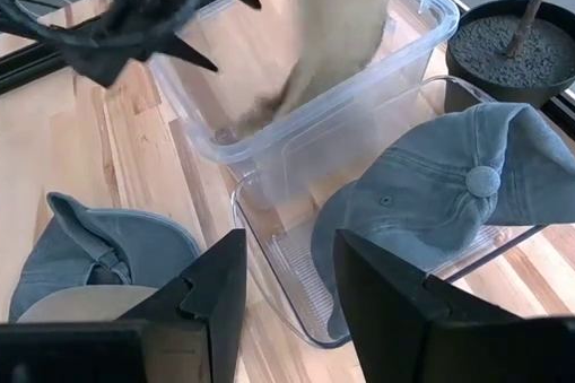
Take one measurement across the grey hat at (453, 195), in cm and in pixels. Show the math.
True span ≈ 21.3 cm
Edge pixels: (314, 262), (563, 143)
Span in the image = √((563 - 314)² + (262 - 143)²) = 276 px
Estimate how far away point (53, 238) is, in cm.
43.1
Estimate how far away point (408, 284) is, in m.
0.070
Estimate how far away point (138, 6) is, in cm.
23.7
